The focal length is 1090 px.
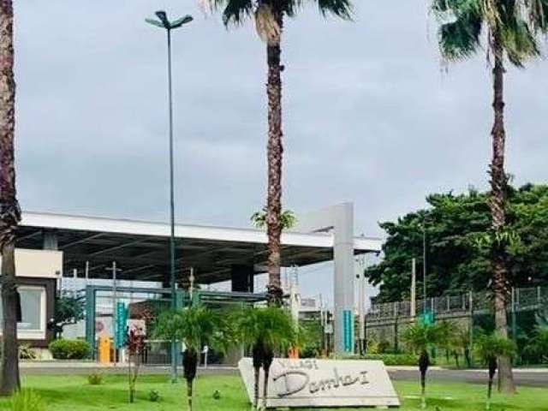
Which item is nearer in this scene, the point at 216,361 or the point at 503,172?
the point at 503,172

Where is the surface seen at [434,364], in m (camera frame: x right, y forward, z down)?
(7.72, 52.47, 7.64)

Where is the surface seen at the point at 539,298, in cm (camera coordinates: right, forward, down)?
(1208, 4972, 423)

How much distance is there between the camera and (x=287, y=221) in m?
26.5

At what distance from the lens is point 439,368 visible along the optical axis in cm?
4947

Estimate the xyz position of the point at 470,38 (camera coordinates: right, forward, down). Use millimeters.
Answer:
(5513, 30609, -4672)

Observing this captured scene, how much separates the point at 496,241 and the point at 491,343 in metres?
4.07

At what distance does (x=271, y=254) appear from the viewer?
25.6 m

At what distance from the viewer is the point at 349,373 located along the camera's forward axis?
77.3 feet

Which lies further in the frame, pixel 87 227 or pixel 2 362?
pixel 87 227

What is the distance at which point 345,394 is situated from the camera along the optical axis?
910 inches

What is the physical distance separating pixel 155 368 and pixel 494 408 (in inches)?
832

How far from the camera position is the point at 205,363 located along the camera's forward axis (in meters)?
45.4

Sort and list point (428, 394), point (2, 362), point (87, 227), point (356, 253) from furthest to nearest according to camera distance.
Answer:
1. point (356, 253)
2. point (87, 227)
3. point (428, 394)
4. point (2, 362)

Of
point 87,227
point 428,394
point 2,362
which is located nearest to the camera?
point 2,362

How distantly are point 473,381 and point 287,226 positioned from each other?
10.8m

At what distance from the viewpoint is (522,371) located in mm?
46094

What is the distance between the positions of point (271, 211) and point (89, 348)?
911 inches

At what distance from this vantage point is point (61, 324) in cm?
5347

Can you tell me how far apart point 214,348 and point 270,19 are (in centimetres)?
1038

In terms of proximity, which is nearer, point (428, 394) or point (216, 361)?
point (428, 394)

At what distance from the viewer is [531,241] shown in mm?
57406

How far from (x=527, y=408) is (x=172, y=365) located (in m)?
10.9
